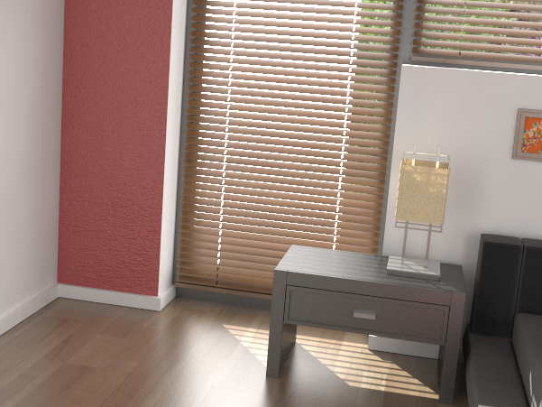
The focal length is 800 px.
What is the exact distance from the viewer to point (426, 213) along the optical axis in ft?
9.77

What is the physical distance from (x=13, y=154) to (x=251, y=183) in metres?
1.07

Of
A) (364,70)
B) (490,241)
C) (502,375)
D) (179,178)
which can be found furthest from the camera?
(179,178)

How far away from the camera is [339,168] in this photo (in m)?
3.61

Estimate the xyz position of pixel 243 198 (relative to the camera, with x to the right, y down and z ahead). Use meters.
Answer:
(-0.13, -0.03, 3.72)

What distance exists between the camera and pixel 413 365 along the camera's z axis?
328 cm

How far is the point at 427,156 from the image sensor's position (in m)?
3.03

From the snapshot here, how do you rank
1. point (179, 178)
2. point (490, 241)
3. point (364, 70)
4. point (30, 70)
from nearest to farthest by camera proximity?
1. point (490, 241)
2. point (30, 70)
3. point (364, 70)
4. point (179, 178)

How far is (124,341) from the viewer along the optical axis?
3300mm

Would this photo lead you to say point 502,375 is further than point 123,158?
No

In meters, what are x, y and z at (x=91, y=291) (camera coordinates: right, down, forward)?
(-0.84, 0.41, 3.73)

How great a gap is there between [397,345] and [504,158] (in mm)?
896

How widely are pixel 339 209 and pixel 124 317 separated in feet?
3.53

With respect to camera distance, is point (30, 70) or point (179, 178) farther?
point (179, 178)

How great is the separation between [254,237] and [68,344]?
3.23 feet

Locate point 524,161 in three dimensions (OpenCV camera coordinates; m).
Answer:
(1.00, -0.17, 3.17)

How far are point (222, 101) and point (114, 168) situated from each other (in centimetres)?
57

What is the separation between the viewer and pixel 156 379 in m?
2.97

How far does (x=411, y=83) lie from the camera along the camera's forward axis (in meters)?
3.19

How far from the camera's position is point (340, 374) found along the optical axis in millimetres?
3142

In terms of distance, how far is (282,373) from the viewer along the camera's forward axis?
3109 mm

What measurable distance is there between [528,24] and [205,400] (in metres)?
2.01
